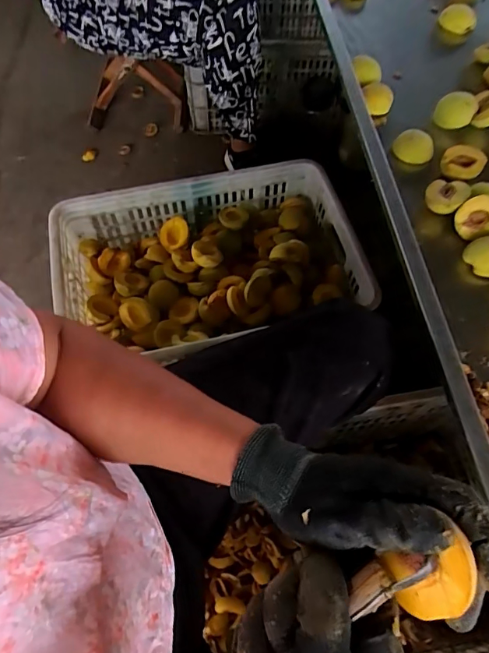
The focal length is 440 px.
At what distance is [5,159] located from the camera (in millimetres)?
1195

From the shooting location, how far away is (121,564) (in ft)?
1.114

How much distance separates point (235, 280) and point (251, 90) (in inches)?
17.31

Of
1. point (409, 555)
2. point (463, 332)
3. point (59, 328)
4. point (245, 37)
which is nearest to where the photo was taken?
point (409, 555)

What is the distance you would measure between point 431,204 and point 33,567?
60.4 cm

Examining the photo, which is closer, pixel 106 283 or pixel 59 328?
pixel 59 328

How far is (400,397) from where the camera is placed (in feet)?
2.061

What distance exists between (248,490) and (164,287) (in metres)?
0.580

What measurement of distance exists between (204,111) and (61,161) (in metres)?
0.403

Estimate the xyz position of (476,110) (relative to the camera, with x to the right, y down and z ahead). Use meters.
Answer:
(0.361, -0.337, 0.685)

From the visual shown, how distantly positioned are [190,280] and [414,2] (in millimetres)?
688

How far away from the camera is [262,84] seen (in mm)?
1140

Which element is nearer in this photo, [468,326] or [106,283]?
[468,326]

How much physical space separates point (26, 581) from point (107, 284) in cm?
69.3

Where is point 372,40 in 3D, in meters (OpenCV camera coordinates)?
(0.249, -0.555, 0.855)

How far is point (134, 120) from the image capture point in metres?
1.295

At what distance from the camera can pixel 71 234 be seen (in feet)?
2.736

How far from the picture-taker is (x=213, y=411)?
31.6cm

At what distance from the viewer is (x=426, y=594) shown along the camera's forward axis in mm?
233

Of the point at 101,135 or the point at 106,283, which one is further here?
the point at 101,135

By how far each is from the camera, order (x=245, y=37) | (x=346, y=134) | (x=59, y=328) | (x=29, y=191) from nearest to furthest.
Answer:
1. (x=59, y=328)
2. (x=245, y=37)
3. (x=346, y=134)
4. (x=29, y=191)

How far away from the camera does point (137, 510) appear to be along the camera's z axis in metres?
0.379

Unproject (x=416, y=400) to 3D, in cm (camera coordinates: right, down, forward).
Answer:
(24.8, 10.7, 63.1)
